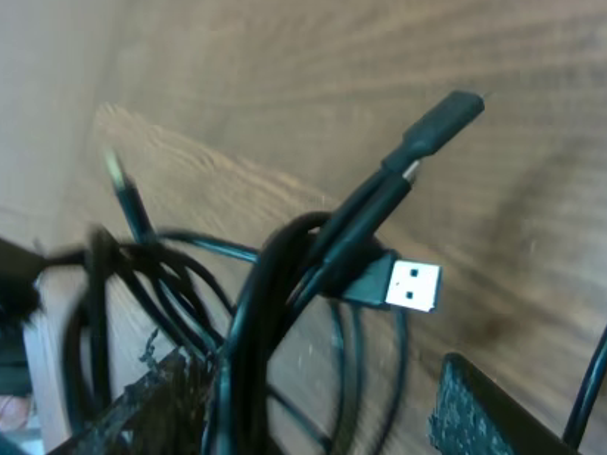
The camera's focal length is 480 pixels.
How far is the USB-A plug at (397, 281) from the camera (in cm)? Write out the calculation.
Real size ~ 2.2 cm
Opposite edges: (361, 275), (438, 288)
Size in pixels = sqrt((438 - 361)**2 + (288 - 275)**2) = 78 px
Depth = focal length * real size / size in pixels = 480 * 2.2 / 78 = 13.5 cm
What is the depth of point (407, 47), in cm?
27.2
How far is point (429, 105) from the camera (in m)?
0.249
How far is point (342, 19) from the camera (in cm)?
32.8
